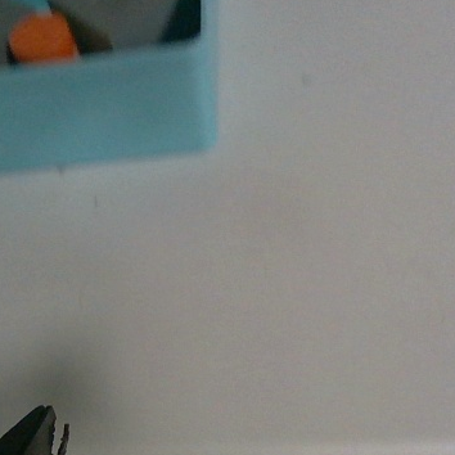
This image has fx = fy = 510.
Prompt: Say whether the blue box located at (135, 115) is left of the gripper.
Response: yes

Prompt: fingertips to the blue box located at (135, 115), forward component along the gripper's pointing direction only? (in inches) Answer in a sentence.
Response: The approach depth from the fingertips to the blue box located at (135, 115) is about 12.0 inches.

